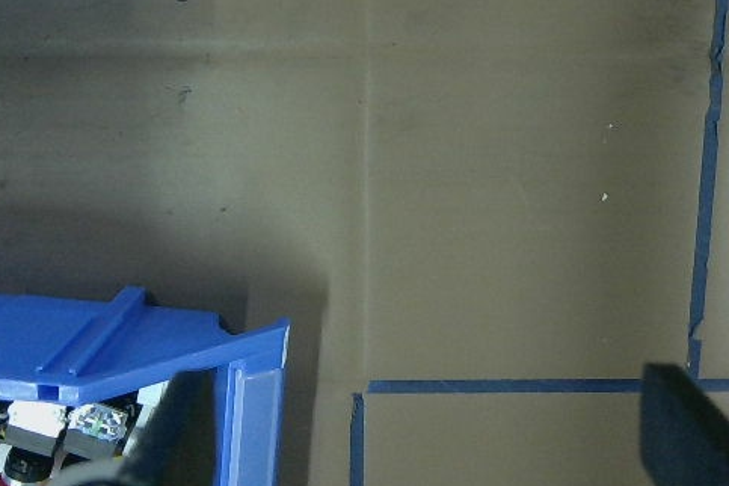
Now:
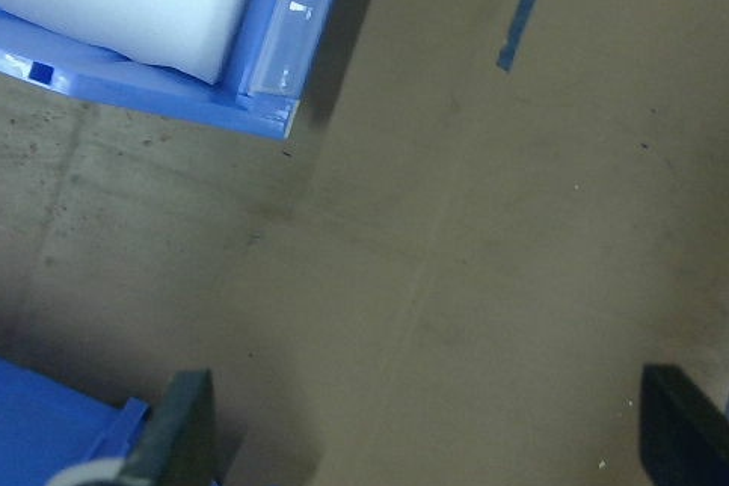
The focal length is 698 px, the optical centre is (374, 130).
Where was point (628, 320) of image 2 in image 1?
[579, 44]
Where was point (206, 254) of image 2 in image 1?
[143, 125]
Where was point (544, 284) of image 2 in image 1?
[480, 37]
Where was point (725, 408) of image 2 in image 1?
[711, 98]
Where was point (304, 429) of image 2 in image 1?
[302, 263]
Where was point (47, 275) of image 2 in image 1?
[6, 199]
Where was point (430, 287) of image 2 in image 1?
[370, 80]
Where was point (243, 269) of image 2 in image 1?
[184, 127]
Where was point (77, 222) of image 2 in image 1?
[13, 138]
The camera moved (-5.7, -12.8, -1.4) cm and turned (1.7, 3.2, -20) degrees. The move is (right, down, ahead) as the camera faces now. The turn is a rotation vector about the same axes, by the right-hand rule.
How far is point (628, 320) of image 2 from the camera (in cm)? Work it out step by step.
Same point in image 1: (579, 44)
Lens distortion: small
With the camera's turn undone = (579, 44) rotated by (-1.7, -3.2, 20) degrees = (551, 133)
Disparity in y = 133 − 320 = -187 px
Pixels from centre = 133 − 130 = 3 px
Depth = (focal length × move down − pixels from centre × move ahead) ÷ disparity = (698 × (-12.8) − 3 × (-1.4)) ÷ (-187) = (-8934.4 − (-4.2)) ÷ (-187) = -8930.2 ÷ (-187) = 47.8 cm
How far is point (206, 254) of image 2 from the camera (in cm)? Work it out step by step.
Same point in image 1: (143, 125)
Lens distortion: small
With the camera's turn undone = (143, 125) rotated by (-1.7, -3.2, 20) degrees = (113, 58)
Disparity in y = 58 − 254 = -196 px
Pixels from centre = 58 − 130 = -72 px
Depth = (focal length × move down − pixels from centre × move ahead) ÷ disparity = (698 × (-12.8) − (-72) × (-1.4)) ÷ (-196) = (-8934.4 − 100.8) ÷ (-196) = -9035.2 ÷ (-196) = 46.1 cm
